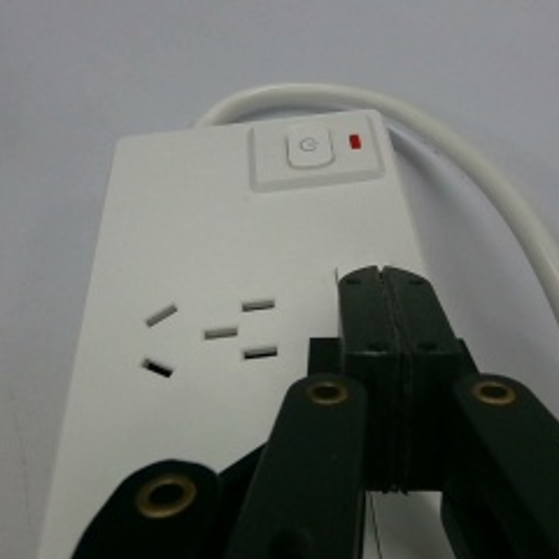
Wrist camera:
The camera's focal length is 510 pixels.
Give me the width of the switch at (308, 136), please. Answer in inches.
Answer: Around 0.5 in, I'd say.
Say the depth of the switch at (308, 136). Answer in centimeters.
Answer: Roughly 15.0 cm.
